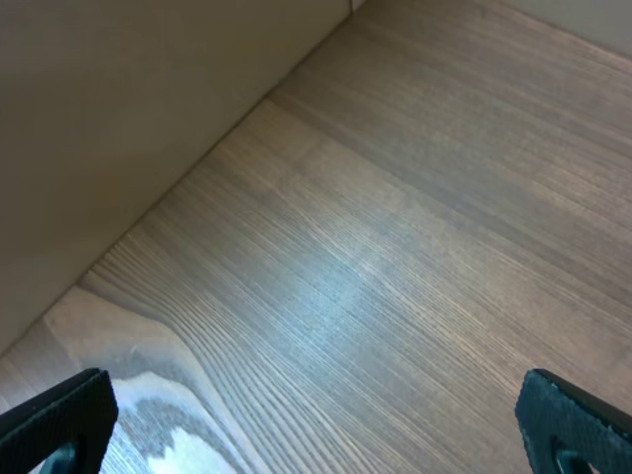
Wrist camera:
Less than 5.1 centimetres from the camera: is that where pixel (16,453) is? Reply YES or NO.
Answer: NO
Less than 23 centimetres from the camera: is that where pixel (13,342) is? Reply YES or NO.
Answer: NO
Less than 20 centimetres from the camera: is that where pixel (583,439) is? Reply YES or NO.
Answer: YES
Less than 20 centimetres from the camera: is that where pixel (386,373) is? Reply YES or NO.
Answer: NO
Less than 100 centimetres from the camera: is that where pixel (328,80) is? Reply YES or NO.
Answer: YES
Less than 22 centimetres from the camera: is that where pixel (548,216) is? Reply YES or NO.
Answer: NO
